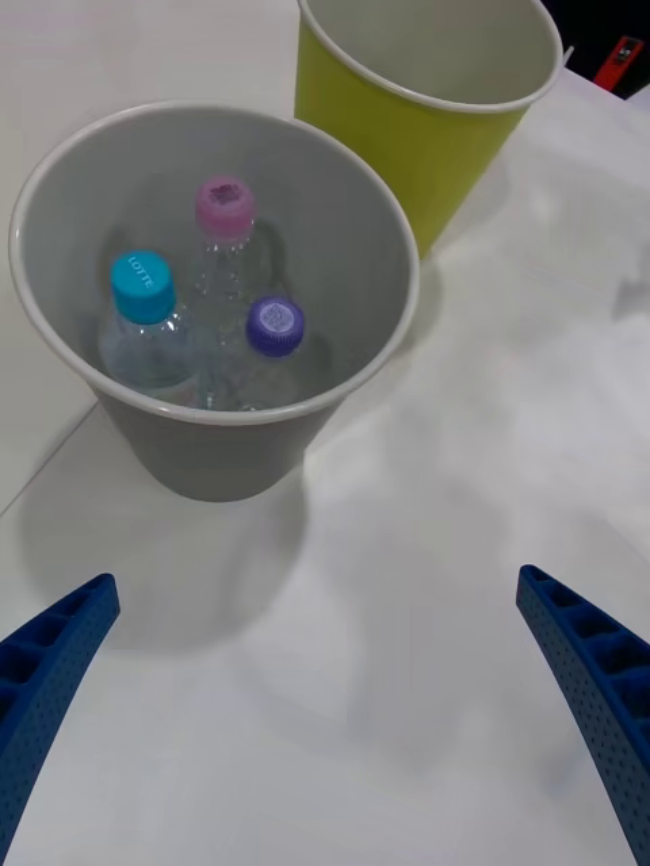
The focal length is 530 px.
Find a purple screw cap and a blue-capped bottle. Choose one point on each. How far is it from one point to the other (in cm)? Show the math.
Purple screw cap: at (276, 326), depth ≈ 28.3 cm
Blue-capped bottle: at (142, 287), depth ≈ 27.3 cm
Difference across the image ≈ 7.1 cm
Depth difference = 28.3 - 27.3 = 1.0 cm
Distance = √(difference across the image² + depth difference²) = √(7.1² + 1.0²) = 7.2 cm
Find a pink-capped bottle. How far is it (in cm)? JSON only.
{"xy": [225, 207], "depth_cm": 29.5}
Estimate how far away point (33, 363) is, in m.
0.468
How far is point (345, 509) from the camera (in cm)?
46.9
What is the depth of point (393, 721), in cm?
41.0
